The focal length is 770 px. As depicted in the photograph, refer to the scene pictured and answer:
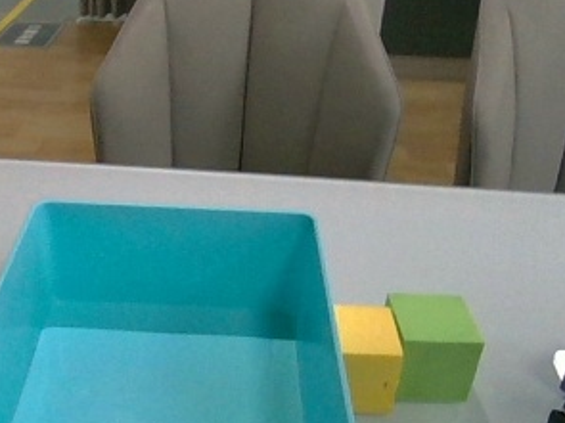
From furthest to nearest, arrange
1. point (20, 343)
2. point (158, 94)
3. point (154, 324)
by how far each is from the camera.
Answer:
point (158, 94), point (154, 324), point (20, 343)

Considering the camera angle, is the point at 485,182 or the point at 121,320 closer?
the point at 121,320

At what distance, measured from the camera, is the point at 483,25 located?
1.072 meters

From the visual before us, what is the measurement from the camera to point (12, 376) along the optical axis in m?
0.549

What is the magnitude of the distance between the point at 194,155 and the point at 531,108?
45.5cm

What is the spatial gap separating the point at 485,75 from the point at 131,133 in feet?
1.545

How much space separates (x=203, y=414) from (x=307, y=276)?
0.467 ft

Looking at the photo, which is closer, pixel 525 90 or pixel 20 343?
pixel 20 343

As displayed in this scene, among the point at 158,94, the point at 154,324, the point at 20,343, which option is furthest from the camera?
the point at 158,94

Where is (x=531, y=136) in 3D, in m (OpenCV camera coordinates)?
(0.330, -0.099, 1.098)

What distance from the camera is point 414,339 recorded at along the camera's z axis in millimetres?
579

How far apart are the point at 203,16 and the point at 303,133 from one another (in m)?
0.200

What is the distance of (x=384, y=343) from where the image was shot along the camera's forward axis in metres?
0.573

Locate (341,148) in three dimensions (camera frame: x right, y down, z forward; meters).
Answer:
(0.075, -0.082, 1.034)

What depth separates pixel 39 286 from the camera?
637 mm

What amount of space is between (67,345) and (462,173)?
0.672 meters

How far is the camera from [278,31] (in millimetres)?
1018

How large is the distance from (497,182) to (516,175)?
36 mm

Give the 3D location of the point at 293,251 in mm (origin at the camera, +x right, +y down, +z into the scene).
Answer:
(8, 35, 664)

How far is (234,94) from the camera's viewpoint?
1032mm

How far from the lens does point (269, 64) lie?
1.025m

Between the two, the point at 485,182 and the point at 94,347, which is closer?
the point at 94,347

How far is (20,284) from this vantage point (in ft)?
1.895
